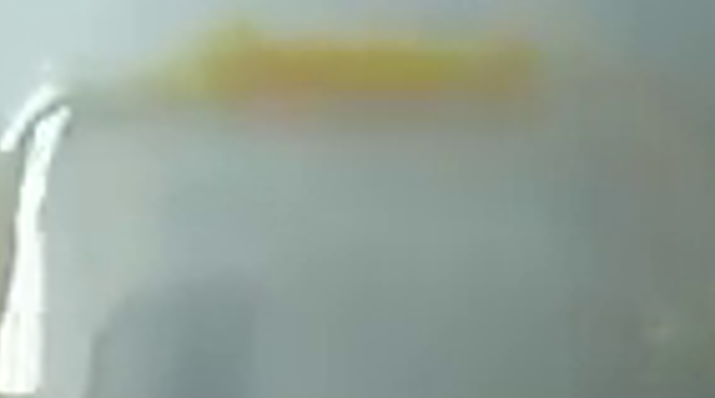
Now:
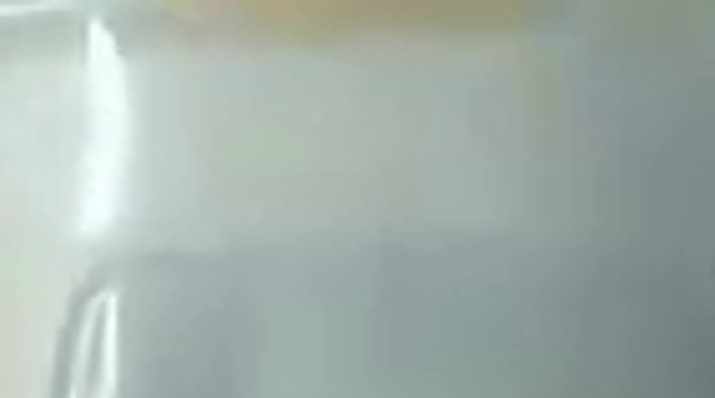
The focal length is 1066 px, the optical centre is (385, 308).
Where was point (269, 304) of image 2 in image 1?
[267, 353]
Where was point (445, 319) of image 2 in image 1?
[413, 373]
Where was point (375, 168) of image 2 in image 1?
[359, 241]
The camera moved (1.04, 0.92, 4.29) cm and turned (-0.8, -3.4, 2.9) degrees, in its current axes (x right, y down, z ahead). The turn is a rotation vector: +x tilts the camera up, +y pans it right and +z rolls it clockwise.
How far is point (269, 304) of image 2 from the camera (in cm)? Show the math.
Same point in image 1: (267, 353)
Lens distortion: small
Corrected for the turn = (267, 353) rotated by (0.8, 3.4, -2.9) degrees = (333, 342)
Parallax in x = 333 - 269 = 64 px
Pixels from centre = 333 - 385 = -52 px
Depth = (focal length · move right - pixels from centre · move ahead) / parallax = (1066 · 1.04 - (-52) · 4.29) / 64 = (1108.64 - (-223.08)) / 64 = 1331.72 / 64 = 20.8 cm
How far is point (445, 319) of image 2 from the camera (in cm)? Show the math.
Same point in image 1: (413, 373)
Lens distortion: small
Corrected for the turn = (413, 373) rotated by (0.8, 3.4, -2.9) degrees = (479, 355)
Parallax in y = 355 - 319 = 36 px
Pixels from centre = 355 - 308 = 47 px
Depth = (focal length · move down - pixels from centre · move ahead) / parallax = (1066 · 0.92 - 47 · 4.29) / 36 = (980.72 - 201.63) / 36 = 779.09 / 36 = 21.6 cm
